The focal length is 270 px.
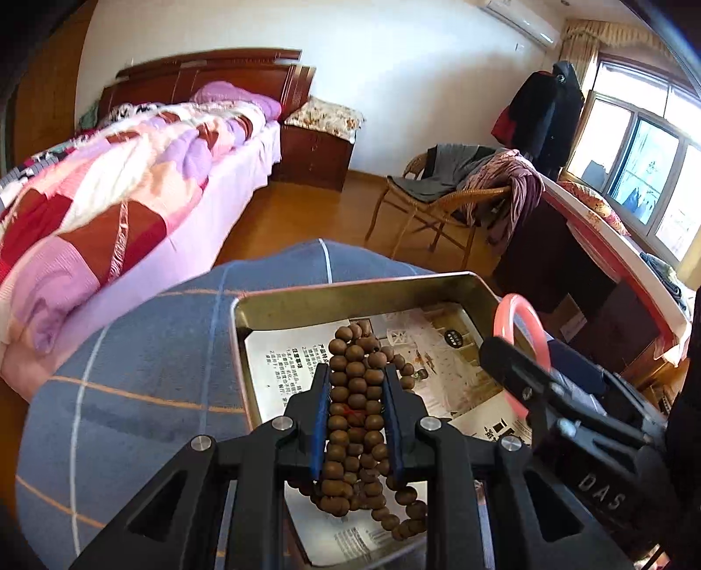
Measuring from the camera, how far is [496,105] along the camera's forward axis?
166.4cm

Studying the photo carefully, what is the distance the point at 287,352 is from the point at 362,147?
7.474 ft

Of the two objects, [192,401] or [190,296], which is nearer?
[192,401]

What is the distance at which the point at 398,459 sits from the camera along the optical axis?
66 millimetres

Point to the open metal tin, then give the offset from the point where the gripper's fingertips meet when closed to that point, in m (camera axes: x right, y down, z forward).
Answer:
(351, 298), offset (-0.001, -0.037, 0.054)

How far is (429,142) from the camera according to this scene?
1979 mm

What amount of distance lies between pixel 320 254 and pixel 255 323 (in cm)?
11.4

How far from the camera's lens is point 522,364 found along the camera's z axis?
100mm

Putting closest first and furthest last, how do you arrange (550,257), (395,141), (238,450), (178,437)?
(238,450) → (178,437) → (550,257) → (395,141)

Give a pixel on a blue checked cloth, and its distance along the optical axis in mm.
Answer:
(145, 377), 127 mm

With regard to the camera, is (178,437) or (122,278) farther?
(122,278)

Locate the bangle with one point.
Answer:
[522,307]

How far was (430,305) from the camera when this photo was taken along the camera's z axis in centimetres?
23.4

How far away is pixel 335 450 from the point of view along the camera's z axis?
0.092 meters

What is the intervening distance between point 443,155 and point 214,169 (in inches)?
42.27

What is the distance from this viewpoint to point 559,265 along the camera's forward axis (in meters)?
1.167

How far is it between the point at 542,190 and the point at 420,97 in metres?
1.466

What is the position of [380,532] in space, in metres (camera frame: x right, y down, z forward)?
(0.014, 0.120, 0.103)

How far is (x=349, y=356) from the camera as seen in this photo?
118 millimetres

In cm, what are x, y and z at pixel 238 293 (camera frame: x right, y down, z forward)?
(-8.8, -0.7, 19.3)
